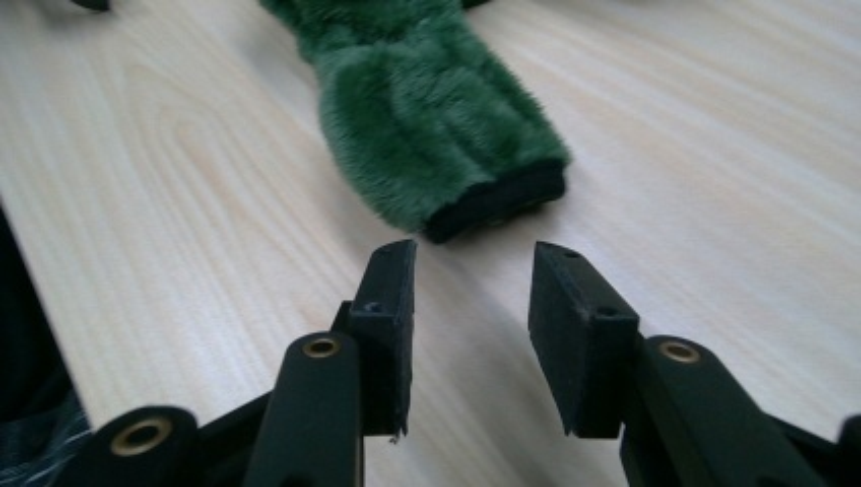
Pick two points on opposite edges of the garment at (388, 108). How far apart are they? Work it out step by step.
Real size: about 6.4 cm
Edges: (326, 138), (497, 58)
Size in the image = sqrt((497 - 326)^2 + (138 - 58)^2) = 189 px
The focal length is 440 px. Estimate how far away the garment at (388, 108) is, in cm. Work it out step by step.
Depth = focal length * real size / size in the image = 440 * 6.4 / 189 = 14.9 cm
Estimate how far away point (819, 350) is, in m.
0.11
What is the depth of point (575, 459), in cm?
10.9
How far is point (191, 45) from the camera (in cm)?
20.0
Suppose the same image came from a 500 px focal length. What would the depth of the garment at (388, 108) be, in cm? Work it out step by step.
Depth = focal length * real size / size in the image = 500 * 6.4 / 189 = 16.9 cm
